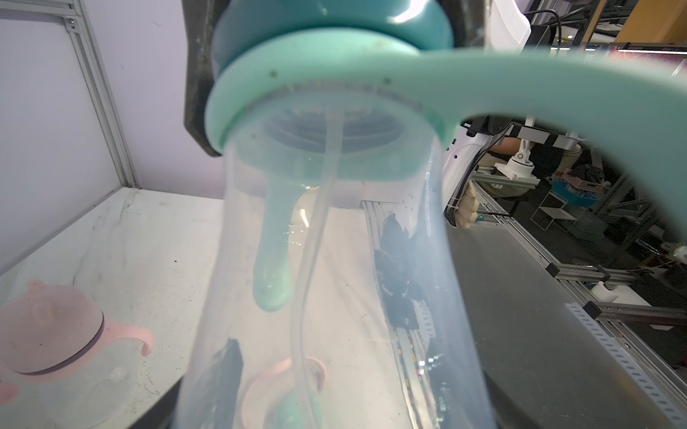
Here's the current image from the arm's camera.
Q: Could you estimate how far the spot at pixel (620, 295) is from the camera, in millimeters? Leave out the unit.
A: 667
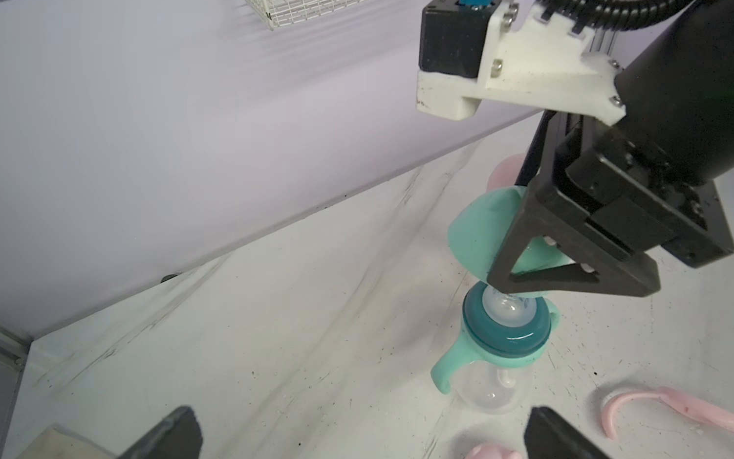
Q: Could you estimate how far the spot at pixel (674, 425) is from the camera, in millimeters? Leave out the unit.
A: 314
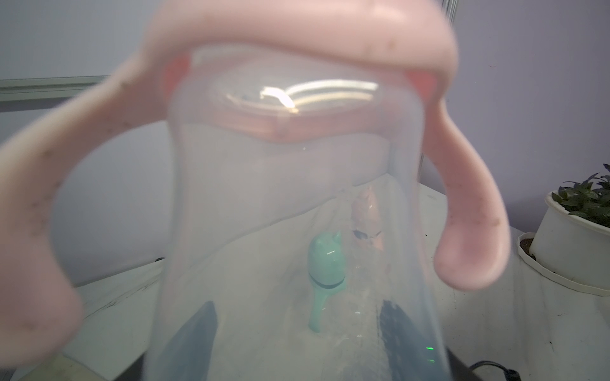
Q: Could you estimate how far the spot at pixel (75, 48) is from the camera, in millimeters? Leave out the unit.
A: 371
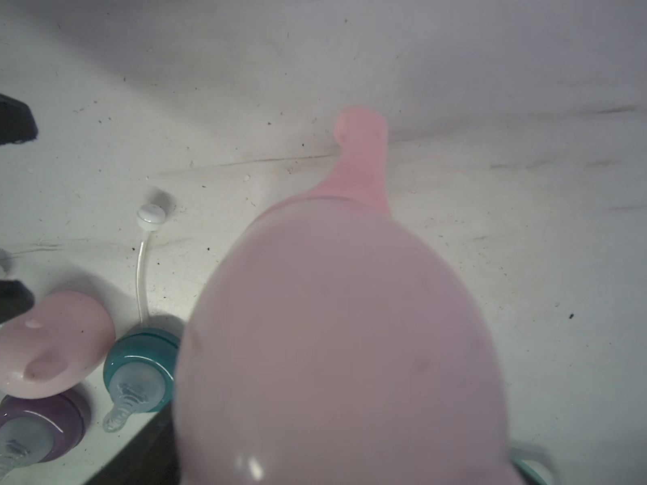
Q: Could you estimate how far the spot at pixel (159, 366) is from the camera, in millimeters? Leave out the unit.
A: 202
